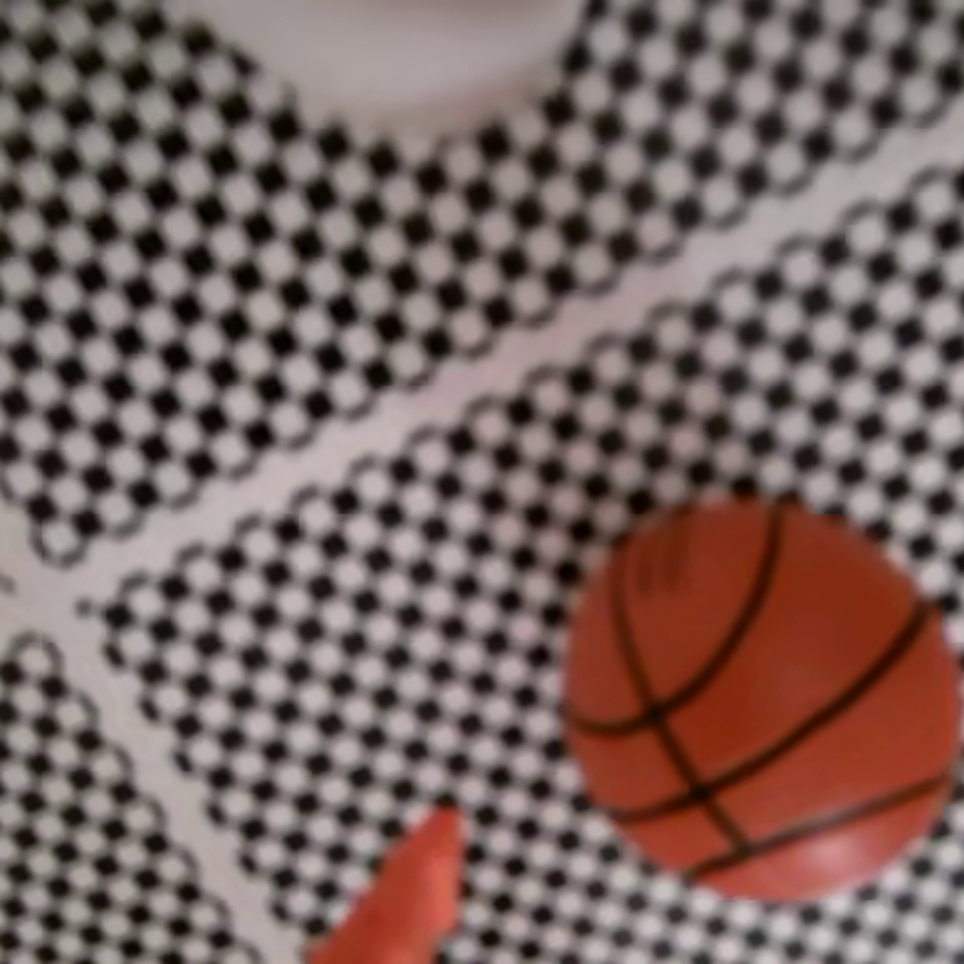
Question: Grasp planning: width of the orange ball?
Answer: ~2.0 in.

